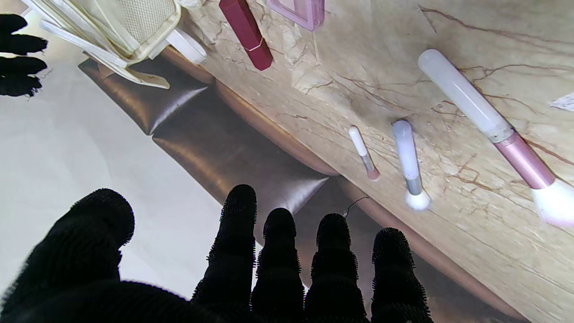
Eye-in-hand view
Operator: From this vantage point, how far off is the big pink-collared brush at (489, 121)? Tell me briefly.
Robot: Along the camera's viewing axis, the big pink-collared brush at (489, 121) is 5.3 inches out.
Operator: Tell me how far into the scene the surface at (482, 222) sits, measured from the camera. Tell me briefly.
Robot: The camera is separated from the surface at (482, 222) by 10.0 inches.
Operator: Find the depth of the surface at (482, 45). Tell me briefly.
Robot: The surface at (482, 45) lies at roughly 4.5 inches from the camera.
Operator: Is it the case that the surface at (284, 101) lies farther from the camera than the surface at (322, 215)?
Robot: no
